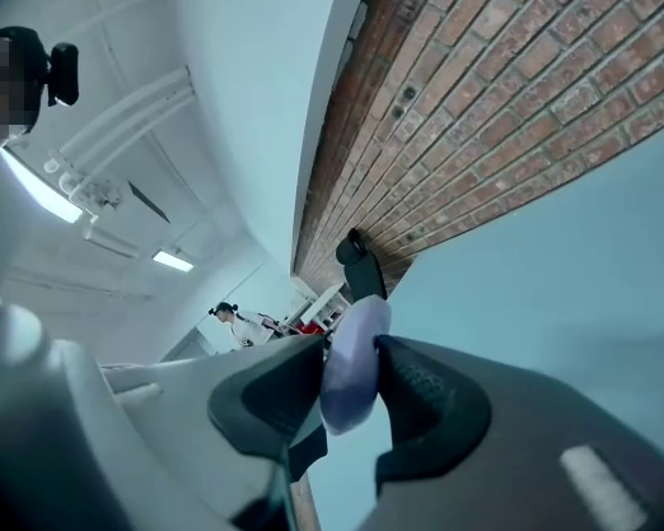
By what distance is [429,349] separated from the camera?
0.249 ft

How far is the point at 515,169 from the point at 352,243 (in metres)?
0.769

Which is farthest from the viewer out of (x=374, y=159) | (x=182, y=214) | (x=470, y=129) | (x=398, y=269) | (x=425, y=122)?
(x=182, y=214)

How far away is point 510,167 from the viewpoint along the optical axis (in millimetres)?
321

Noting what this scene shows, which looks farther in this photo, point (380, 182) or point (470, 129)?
point (380, 182)

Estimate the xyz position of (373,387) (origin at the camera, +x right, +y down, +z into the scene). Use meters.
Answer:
(0.020, 0.064, 0.091)

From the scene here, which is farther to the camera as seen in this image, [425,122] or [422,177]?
[422,177]

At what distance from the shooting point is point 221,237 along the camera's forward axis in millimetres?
4028

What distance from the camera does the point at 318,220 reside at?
4.612ft

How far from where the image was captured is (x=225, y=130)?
1102 millimetres

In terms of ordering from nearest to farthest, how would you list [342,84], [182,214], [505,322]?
1. [505,322]
2. [342,84]
3. [182,214]

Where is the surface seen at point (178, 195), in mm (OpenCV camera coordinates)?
(-2161, -898, 2233)

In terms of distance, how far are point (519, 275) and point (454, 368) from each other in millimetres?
369

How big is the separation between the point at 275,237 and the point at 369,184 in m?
1.816

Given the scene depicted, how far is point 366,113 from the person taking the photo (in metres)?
0.506

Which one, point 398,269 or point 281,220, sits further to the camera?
point 281,220

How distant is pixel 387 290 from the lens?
140.7cm

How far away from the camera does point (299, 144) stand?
2.171 feet

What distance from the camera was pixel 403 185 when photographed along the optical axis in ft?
2.056

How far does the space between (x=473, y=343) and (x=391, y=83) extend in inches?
25.66

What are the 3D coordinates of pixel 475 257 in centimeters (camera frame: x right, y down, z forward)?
(38.0, -1.1, 43.4)

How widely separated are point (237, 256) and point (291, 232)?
10.537 feet

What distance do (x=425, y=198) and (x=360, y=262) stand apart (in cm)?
52.5
